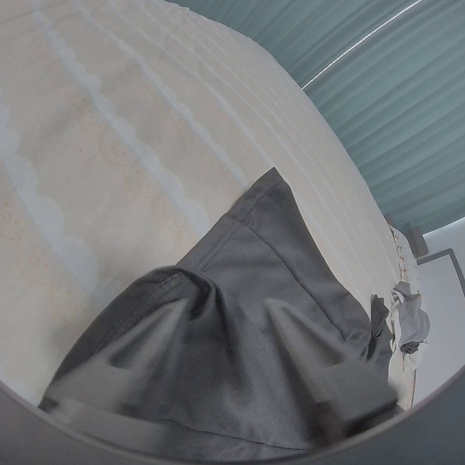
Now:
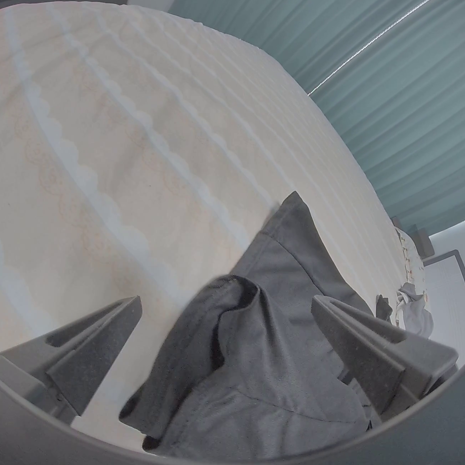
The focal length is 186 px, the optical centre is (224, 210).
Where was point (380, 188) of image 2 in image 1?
[374, 185]
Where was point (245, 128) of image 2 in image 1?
[220, 102]
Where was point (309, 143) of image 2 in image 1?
[298, 129]
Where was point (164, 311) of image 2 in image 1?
[75, 307]
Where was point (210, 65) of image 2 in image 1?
[189, 43]
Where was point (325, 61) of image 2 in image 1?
[319, 55]
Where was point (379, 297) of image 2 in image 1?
[374, 297]
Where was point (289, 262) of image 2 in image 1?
[264, 254]
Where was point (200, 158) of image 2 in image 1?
[154, 124]
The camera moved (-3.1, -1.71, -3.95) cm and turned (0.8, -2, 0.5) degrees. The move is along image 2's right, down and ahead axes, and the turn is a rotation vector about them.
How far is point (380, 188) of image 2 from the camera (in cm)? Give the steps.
Match in image 1: (374, 185)
Lens distortion: too large to triangulate
Estimated depth ≈ 127.8 cm
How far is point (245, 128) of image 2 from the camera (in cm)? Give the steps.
Match in image 1: (220, 102)
Lens distortion: too large to triangulate
Estimated depth ≈ 27.4 cm
